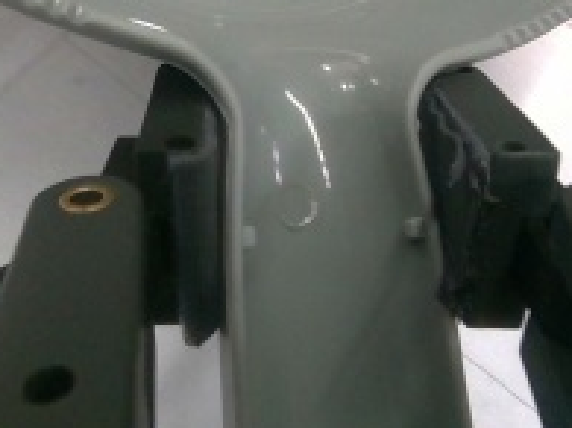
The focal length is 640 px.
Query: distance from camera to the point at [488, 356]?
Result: about 16.4 centimeters
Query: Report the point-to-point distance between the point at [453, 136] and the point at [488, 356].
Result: about 9.5 centimeters
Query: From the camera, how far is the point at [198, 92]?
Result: about 9.1 centimeters
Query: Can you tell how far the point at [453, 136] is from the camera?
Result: about 8.6 centimeters
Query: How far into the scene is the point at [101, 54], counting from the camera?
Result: about 15.9 centimeters
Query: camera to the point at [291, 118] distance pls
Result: about 9.4 centimeters
